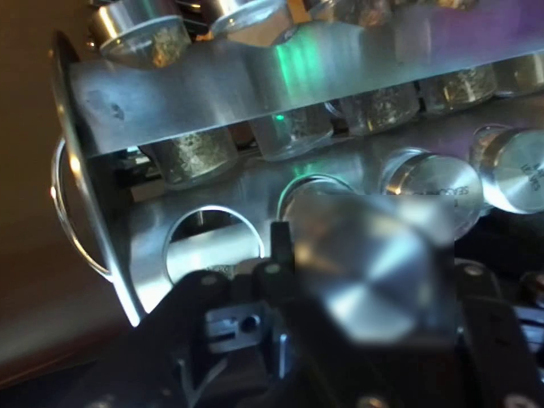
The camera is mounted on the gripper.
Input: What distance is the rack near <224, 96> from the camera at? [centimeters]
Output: 20.0
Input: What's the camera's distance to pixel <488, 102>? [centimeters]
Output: 25.8
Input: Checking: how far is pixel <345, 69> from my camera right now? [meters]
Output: 0.218
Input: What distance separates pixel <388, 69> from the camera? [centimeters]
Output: 22.3
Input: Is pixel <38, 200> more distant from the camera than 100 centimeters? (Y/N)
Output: N.
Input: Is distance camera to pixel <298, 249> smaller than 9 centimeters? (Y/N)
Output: N.
